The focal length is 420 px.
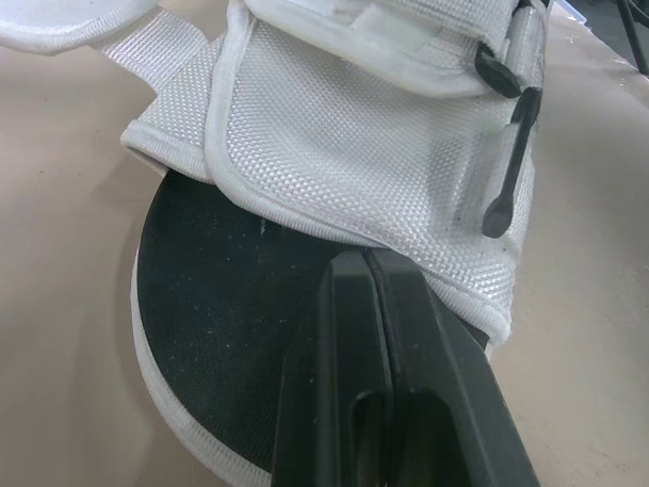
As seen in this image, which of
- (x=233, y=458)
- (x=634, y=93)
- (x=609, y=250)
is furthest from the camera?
(x=634, y=93)

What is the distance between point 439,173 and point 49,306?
0.108m

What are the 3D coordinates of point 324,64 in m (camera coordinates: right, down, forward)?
(0.000, -0.047, 0.109)

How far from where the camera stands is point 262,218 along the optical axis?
0.351 feet

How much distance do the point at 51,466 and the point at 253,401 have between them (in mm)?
44

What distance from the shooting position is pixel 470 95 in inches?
3.84

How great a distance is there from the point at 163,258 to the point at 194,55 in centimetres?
5.5

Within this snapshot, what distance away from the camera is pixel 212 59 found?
109 millimetres

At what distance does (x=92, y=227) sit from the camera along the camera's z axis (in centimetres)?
12.9

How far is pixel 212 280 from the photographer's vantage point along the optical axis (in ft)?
0.329

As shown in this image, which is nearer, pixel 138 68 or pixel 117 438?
pixel 117 438

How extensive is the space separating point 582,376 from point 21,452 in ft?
0.450

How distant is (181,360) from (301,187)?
47mm

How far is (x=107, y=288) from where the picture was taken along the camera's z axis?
0.114 meters

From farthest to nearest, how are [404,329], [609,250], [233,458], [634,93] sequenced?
[634,93] → [609,250] → [233,458] → [404,329]

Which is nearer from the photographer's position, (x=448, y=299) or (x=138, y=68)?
(x=448, y=299)

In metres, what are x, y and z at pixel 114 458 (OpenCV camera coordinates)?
(-0.044, 0.045, 0.086)

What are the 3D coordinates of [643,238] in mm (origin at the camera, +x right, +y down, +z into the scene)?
(122, -2, 156)

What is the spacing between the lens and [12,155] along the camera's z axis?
5.84 inches

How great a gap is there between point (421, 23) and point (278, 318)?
0.075 m

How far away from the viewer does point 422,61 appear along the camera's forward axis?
3.81 inches

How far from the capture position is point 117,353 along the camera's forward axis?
0.331 feet

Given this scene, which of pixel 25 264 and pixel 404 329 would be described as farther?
pixel 25 264
